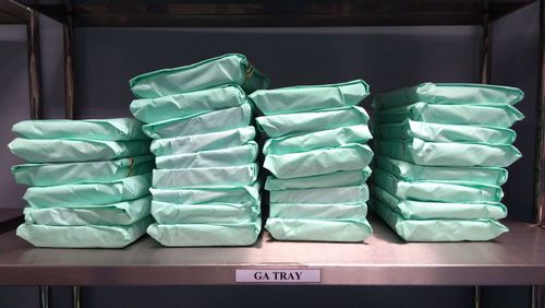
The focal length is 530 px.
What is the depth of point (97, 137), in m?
0.838
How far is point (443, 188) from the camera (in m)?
0.846
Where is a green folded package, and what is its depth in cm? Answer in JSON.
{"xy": [449, 95], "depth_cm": 84.4}
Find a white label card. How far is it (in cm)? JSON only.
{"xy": [278, 275], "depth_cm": 74.8}
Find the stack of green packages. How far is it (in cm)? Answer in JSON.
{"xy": [202, 151], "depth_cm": 84.3}
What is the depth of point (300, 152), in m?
0.848
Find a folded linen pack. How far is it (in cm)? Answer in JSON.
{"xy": [200, 78], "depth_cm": 83.1}
